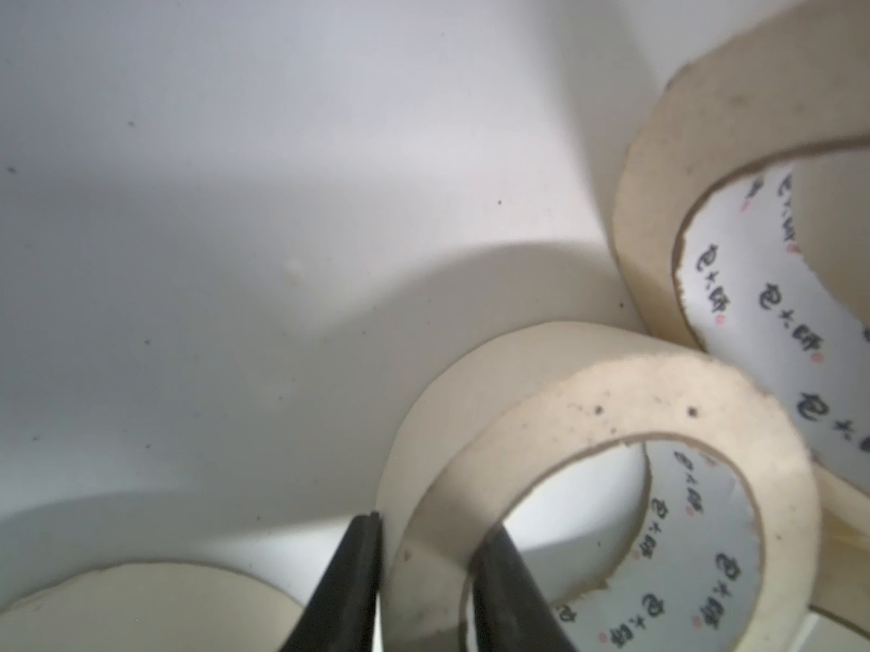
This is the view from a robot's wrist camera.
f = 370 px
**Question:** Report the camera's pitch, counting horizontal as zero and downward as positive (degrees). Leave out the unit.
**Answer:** 72

